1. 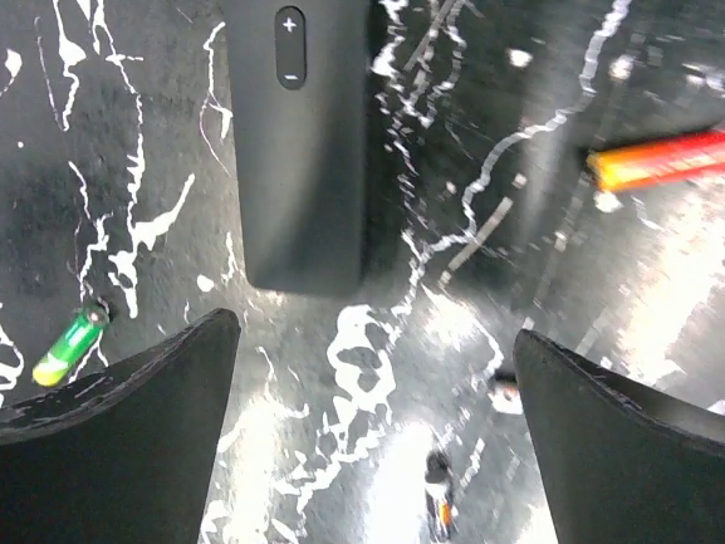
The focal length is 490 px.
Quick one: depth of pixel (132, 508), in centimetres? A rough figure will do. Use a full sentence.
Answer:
The distance from the camera to pixel (132, 508) is 9 cm.
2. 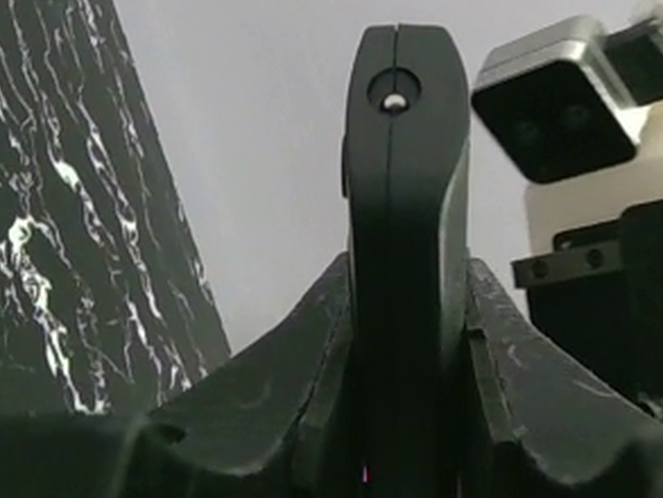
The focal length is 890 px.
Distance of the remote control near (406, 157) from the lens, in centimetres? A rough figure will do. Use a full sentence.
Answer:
In camera coordinates, the remote control near (406, 157) has a depth of 9 cm.
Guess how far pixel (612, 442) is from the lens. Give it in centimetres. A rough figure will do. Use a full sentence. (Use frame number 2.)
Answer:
The camera is separated from pixel (612, 442) by 7 cm.
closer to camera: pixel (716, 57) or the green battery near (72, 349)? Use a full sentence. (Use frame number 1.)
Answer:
Of pixel (716, 57) and the green battery near (72, 349), nearest the camera position is pixel (716, 57).
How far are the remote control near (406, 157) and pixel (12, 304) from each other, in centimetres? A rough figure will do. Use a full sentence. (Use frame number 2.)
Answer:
Measured in 3D, the distance from the remote control near (406, 157) to pixel (12, 304) is 41 cm.
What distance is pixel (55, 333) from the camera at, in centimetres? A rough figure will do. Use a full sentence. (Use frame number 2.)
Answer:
The distance from the camera to pixel (55, 333) is 49 cm.
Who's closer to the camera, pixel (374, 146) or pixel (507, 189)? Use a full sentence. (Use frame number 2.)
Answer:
Of pixel (374, 146) and pixel (507, 189), the lower depth value goes to pixel (374, 146).
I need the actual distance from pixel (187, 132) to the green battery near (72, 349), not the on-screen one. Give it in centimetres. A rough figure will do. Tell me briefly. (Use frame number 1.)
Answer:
Straight-line distance, pixel (187, 132) to the green battery near (72, 349): 10 cm.
